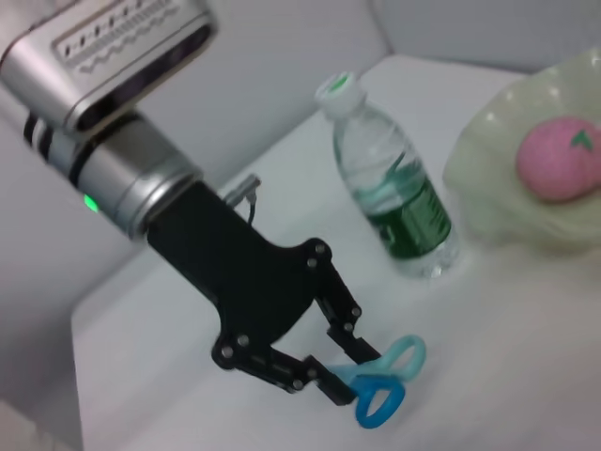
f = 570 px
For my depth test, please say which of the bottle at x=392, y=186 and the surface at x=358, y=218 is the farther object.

the surface at x=358, y=218

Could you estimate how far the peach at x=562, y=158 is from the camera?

16.6 inches

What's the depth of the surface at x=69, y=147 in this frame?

11.2 inches

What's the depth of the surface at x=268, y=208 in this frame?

28.0 inches

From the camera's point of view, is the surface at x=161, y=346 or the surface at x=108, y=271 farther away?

the surface at x=108, y=271

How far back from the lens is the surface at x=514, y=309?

16.1 inches

